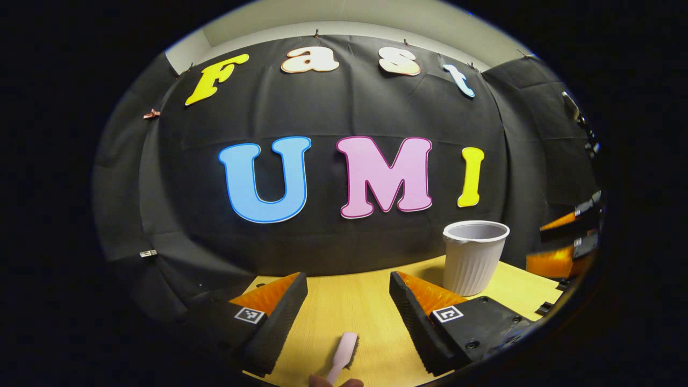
Compare the depth of pixel <474, 151> and the ribbed white plastic garbage bin near <473, 258>; which is closer to the camera? Reply in plain English.
=> The ribbed white plastic garbage bin near <473, 258> is in front.
Give me the depth of the pale wooden desktop near <355, 306>. Reply in plain English.
=> I'd say 44.2 centimeters.
Which is farther out, pixel <464, 160> or pixel <251, 306>? Reply in plain English.
=> Pixel <464, 160>, I'd say.
Which has more distance from the camera: pixel <200, 192> or pixel <445, 111>? Reply in plain English.
=> Pixel <445, 111> is more distant.
Find the distance between the ribbed white plastic garbage bin near <473, 258> and the pale wooden desktop near <355, 306>. Reply in plain English.
=> About 39.4 centimeters.
Camera-to-pixel <248, 214> range? Reply in plain English.
=> Depth: 50.7 centimeters.
